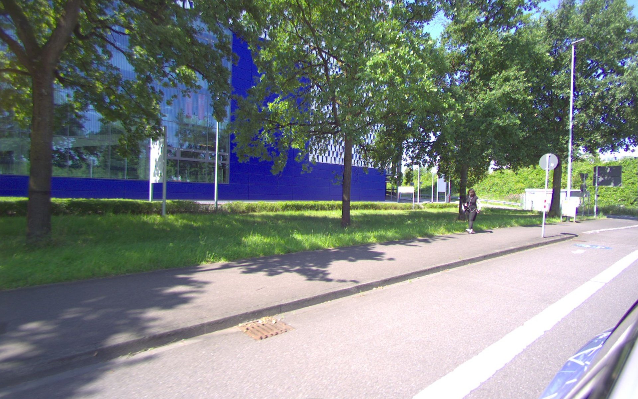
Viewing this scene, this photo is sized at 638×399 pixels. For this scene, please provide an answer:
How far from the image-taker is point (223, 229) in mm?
11094

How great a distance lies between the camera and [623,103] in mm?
20346

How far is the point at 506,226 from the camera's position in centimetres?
1471

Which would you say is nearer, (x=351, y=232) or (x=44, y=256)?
(x=44, y=256)

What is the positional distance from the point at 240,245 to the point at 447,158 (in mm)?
19267

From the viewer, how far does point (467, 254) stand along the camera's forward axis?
792cm

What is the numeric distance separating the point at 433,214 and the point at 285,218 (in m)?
11.8

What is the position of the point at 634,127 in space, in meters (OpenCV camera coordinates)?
(19.93, -4.06, 20.54)

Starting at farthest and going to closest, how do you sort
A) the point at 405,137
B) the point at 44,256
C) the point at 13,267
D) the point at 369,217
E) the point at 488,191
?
the point at 488,191, the point at 405,137, the point at 369,217, the point at 44,256, the point at 13,267

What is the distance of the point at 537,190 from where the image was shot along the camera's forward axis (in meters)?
41.5

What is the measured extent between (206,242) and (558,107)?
2650 cm

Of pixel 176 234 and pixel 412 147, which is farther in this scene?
pixel 412 147

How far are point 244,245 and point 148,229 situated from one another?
5.98 metres

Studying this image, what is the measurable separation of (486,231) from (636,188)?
37.9 metres

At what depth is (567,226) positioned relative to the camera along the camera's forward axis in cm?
1533

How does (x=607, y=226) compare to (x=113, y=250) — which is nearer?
(x=113, y=250)

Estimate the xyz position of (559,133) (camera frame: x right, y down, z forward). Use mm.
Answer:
(16801, -4089, 22623)

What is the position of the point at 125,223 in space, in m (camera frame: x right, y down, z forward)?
(-7.02, 1.00, 12.22)

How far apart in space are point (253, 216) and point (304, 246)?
9147 mm

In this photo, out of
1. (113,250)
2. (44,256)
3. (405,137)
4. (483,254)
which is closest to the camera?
(44,256)

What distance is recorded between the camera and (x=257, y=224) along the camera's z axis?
1259 centimetres

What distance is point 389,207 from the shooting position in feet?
88.1

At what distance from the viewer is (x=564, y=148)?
80.1 feet
